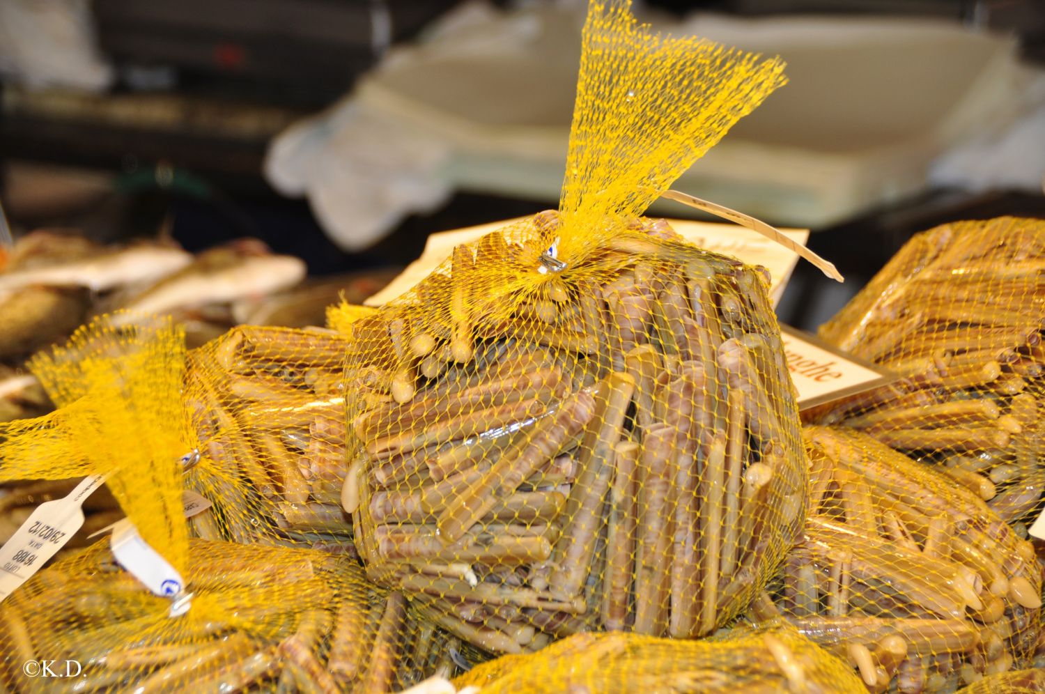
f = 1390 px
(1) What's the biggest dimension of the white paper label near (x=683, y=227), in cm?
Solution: Roughly 27.2 centimetres at its longest.
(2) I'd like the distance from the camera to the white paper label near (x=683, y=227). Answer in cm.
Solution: Roughly 85.5 centimetres.
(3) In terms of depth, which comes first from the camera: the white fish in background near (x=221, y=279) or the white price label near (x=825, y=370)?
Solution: That's the white price label.
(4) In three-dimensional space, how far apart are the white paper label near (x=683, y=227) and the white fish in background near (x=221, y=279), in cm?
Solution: Somewhere around 48.8 centimetres.
